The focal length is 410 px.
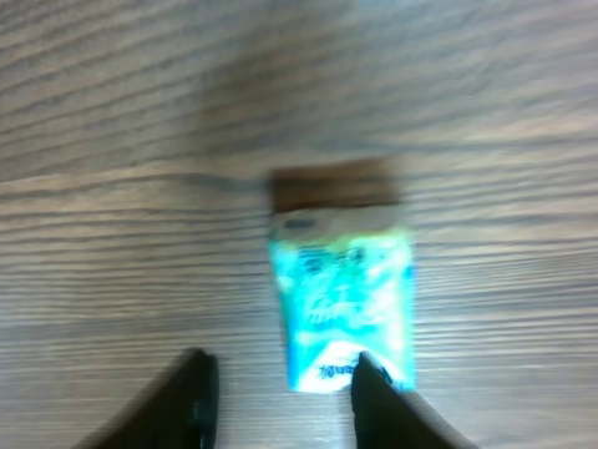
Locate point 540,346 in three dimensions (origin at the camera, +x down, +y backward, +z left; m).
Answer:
(0.055, -0.187, -0.109)

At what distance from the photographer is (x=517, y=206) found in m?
0.159

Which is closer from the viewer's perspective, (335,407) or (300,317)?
(300,317)

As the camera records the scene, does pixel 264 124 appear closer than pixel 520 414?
Yes

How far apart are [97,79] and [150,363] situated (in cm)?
13.6

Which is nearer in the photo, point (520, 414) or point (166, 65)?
point (166, 65)

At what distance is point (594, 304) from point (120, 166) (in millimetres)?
207

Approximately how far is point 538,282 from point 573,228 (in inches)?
1.02

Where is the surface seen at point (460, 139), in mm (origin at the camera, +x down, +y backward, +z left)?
(-31, -149, -58)

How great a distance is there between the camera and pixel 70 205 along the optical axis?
166mm

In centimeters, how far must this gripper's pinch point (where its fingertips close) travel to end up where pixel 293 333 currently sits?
6.1

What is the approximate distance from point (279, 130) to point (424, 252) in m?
0.077

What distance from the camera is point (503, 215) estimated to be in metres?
0.161

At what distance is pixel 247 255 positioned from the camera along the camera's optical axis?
0.569ft

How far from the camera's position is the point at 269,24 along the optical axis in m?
0.136

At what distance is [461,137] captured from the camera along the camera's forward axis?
149mm

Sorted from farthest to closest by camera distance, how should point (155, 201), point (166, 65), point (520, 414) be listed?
point (520, 414) > point (155, 201) > point (166, 65)

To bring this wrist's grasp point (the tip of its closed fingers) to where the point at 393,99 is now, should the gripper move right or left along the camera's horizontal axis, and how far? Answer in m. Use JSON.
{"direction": "right", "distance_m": 0.038}

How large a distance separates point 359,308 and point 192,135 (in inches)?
3.54

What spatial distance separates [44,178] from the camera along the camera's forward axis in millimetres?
162

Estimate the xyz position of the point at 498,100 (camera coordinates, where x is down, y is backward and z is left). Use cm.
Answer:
(-4.3, -14.3, -6.9)

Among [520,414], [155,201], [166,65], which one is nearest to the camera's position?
[166,65]

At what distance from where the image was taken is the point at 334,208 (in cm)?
16.0

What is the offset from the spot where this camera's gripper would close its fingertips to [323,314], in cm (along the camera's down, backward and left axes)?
(0.0, -5.6, -1.4)

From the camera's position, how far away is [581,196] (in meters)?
0.157

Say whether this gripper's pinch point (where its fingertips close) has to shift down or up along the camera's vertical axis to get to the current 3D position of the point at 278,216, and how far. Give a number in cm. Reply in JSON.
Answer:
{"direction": "up", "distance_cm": 3.7}
